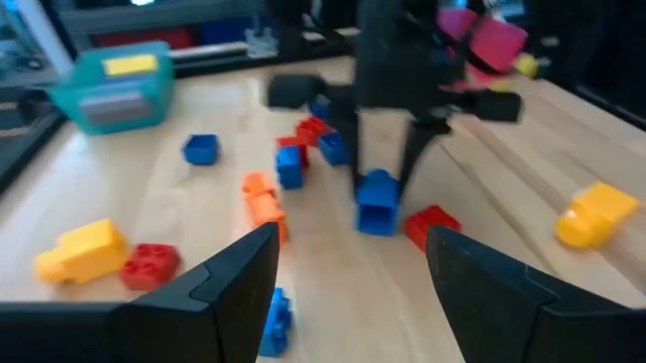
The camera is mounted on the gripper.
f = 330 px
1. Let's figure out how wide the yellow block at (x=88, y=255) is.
41 mm.
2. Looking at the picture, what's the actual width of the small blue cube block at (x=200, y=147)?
37 mm.
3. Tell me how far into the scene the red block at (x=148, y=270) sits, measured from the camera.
239 mm.
